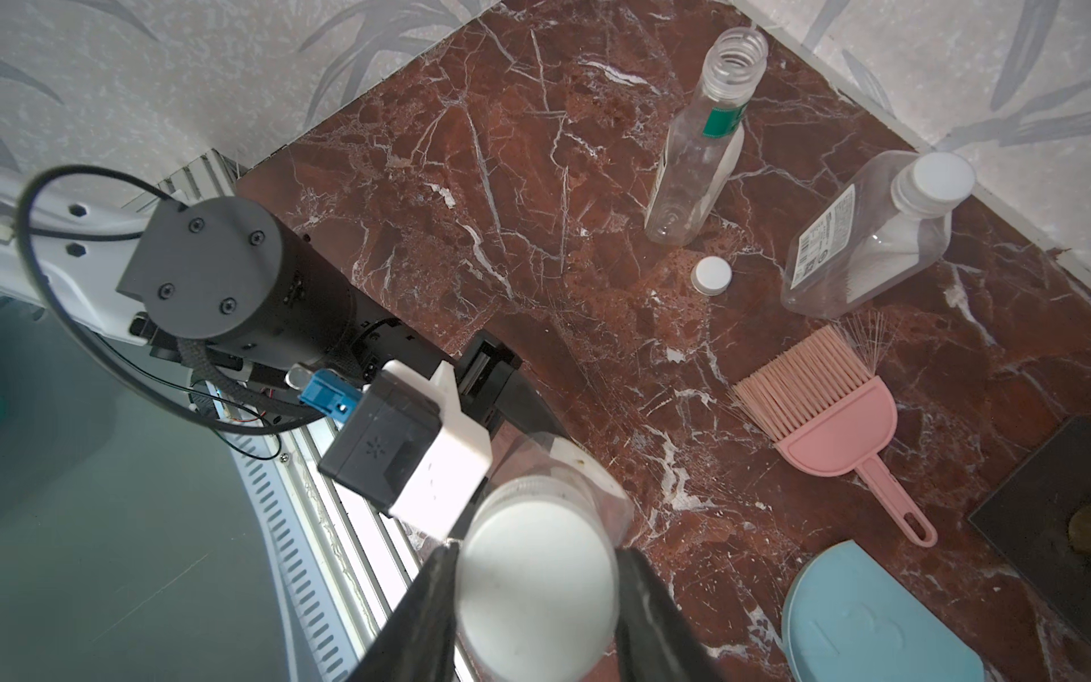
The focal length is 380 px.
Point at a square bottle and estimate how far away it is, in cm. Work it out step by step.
Pixel: (867, 236)
Edges: (836, 198), (917, 272)
Apparent size = sqrt((917 - 836)**2 + (272 - 198)**2) = 110 px
Actual size ~ 8.8 cm
Depth = focal length * actual size / apparent size = 380 * 8.8 / 110 = 30.4 cm
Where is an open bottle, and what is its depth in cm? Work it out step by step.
Pixel: (698, 165)
Edges: (670, 124), (742, 145)
Apparent size = sqrt((742 - 670)**2 + (145 - 124)**2) = 75 px
Actual size ~ 6.1 cm
Depth = focal length * actual size / apparent size = 380 * 6.1 / 75 = 30.9 cm
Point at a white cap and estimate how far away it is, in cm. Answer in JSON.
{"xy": [537, 589], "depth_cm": 9.0}
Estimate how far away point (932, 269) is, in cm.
41.2
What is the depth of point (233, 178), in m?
0.565
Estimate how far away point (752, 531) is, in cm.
36.9
